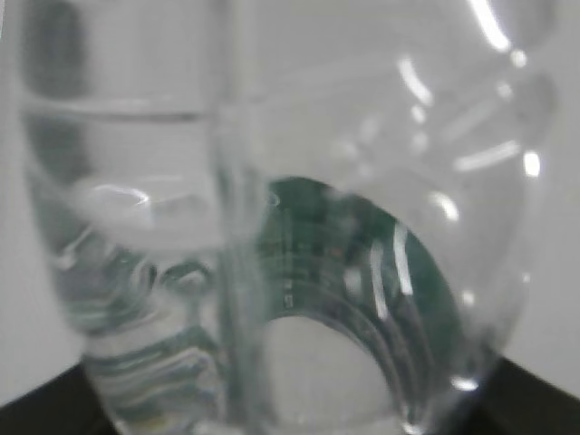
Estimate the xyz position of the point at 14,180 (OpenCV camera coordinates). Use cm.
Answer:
(-26.4, -1.9, 42.8)

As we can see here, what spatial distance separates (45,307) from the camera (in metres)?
0.40

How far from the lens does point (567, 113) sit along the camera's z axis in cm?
39.5

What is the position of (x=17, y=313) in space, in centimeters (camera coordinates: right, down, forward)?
(-24.4, 10.0, 39.8)

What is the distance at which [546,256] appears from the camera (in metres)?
0.36

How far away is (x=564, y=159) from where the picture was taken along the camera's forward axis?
0.38 meters

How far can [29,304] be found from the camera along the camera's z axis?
0.40m

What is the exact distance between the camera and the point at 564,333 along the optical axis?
0.34 m

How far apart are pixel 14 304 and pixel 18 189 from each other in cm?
10.6

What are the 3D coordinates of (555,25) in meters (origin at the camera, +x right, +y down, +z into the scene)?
(0.240, -0.160, 0.409)

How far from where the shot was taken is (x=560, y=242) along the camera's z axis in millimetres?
361

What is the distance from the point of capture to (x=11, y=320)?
15.63 inches

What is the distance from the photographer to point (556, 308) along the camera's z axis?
346mm
